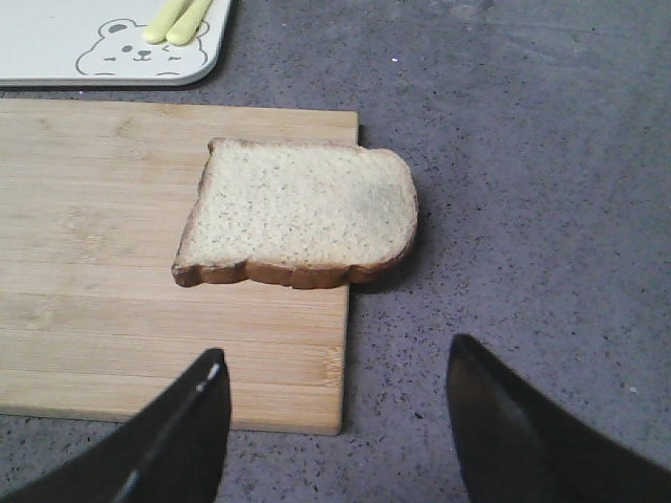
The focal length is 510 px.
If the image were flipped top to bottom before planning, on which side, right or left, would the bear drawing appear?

Left.

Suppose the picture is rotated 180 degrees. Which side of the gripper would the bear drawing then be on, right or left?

Right.

